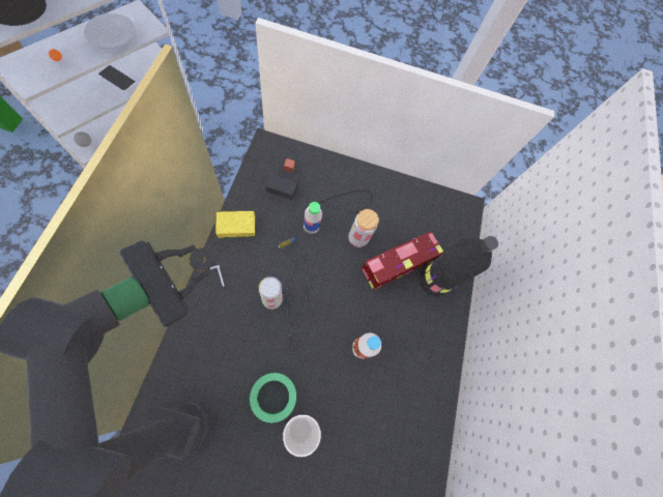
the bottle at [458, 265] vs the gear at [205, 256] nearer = gear
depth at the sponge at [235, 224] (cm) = 98.3
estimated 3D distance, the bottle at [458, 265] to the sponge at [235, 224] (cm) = 58.7
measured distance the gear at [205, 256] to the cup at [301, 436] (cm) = 52.2
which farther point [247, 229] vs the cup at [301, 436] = point [247, 229]
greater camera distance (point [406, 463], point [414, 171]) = point [414, 171]
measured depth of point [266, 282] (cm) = 83.7
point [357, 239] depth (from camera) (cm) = 98.7
